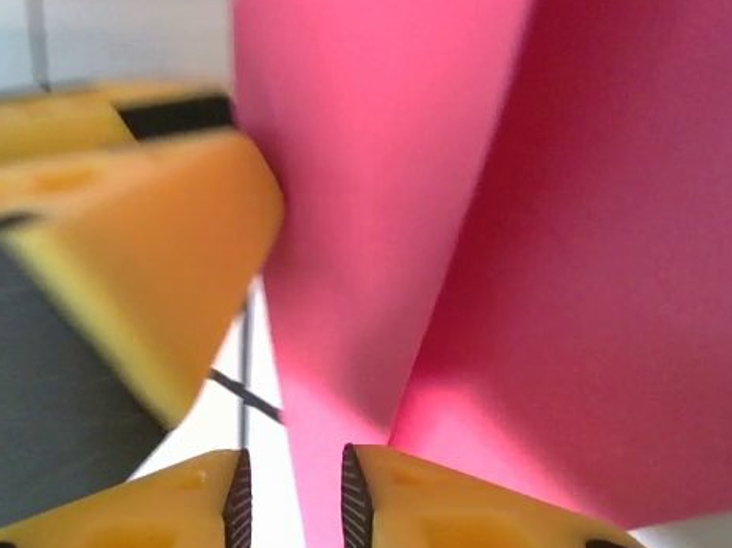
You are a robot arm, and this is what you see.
Gripper needs to face the pink paper at (600, 376). What's the shift across and up/down? Tell me briefly.
It needs 42 millimetres to the right and 18 millimetres up.
